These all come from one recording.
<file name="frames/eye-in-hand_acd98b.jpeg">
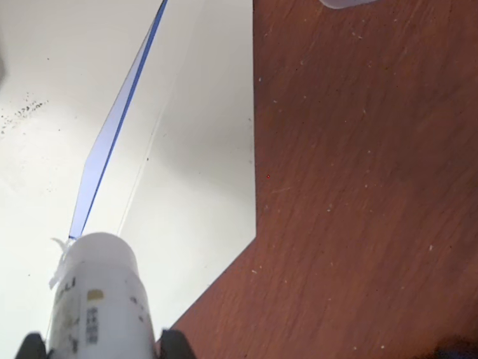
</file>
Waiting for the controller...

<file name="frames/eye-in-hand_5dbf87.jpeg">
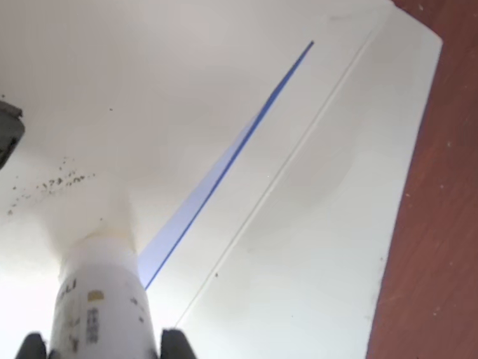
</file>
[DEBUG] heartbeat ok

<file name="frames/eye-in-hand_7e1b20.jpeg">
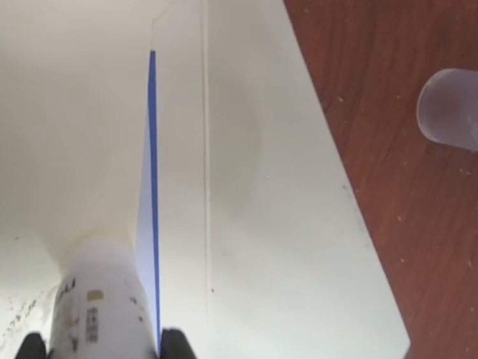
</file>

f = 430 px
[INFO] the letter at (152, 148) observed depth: 13 cm
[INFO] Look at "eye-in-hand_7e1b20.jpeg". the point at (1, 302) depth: 12 cm
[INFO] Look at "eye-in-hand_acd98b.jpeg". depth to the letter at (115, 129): 20 cm
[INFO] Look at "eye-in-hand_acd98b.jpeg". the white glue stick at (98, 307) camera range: 9 cm
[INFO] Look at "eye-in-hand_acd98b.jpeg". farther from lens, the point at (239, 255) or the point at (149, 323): The point at (239, 255)
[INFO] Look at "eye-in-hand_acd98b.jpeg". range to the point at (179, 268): 24 cm
